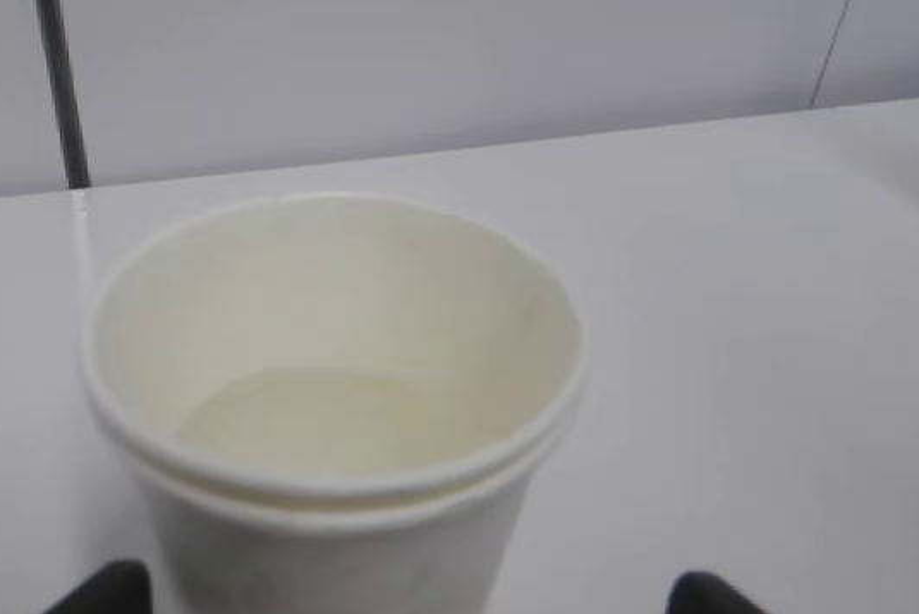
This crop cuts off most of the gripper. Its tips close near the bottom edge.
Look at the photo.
Before approaching the cup at (335,497), the arm must first move 1cm left and 3cm up.
